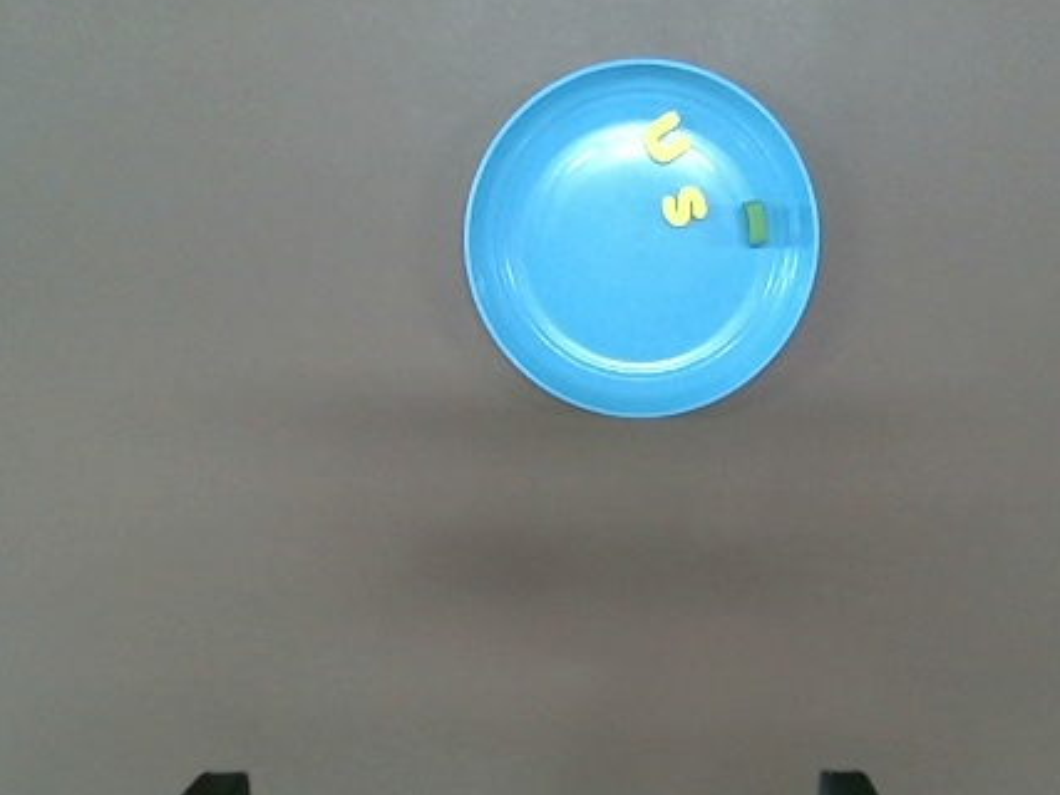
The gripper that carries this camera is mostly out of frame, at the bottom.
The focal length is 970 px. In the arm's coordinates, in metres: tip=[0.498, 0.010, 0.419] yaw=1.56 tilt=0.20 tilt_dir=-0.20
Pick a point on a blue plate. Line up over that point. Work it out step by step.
Blue plate: at (636, 316)
Going straight down, the gripper lands at: (607, 333)
Error right in the picture: about 0.018 m
Error up in the picture: about 0.010 m
Picture right, in the arm's axes = (cos(yaw), sin(yaw)) = (cos(1.56), sin(1.56)) = (0.011, 1.000)
Picture up, in the arm's axes = (-sin(yaw), cos(yaw)) = (-1.000, 0.011)
Move = error right * picture right + error up * picture up = 0.018 * (0.011, 1.000) + 0.010 * (-1.000, 0.011) = (-0.010, 0.018) m
New position = tip + move = (0.498, 0.010) + (-0.010, 0.018) = (0.488, 0.028) m
Distance to move = sqrt((-0.010)^2 + 0.018^2) = 0.021 m
Lined up to begin with (within 0.02 m)? 0.021 >= 0.02, so no
